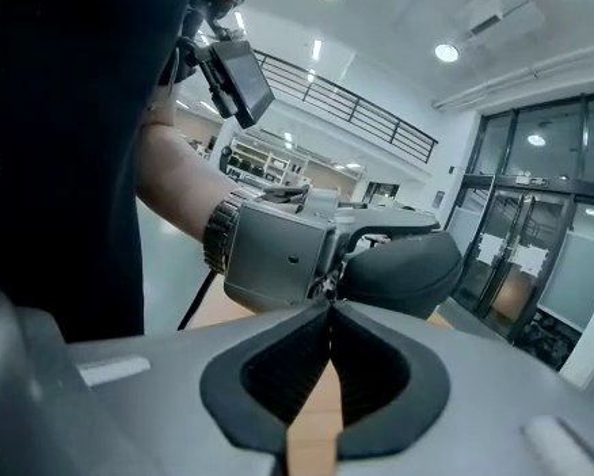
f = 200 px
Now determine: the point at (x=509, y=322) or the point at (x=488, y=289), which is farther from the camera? the point at (x=488, y=289)
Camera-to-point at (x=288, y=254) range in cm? 15 centimetres
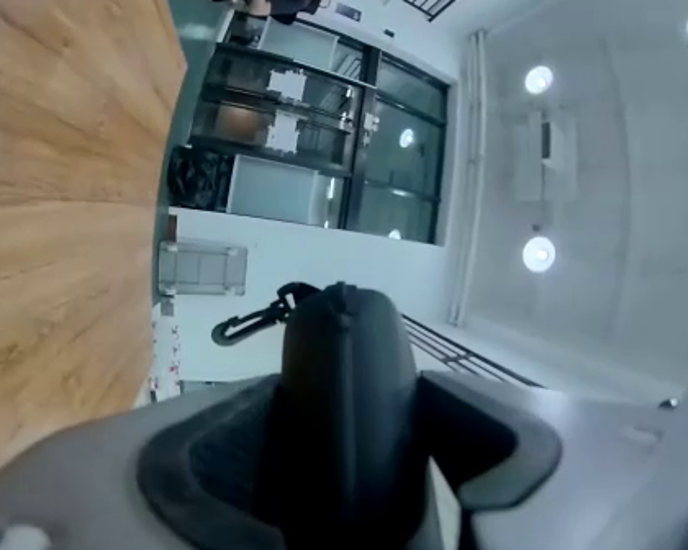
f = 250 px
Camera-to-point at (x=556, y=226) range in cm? 294 centimetres
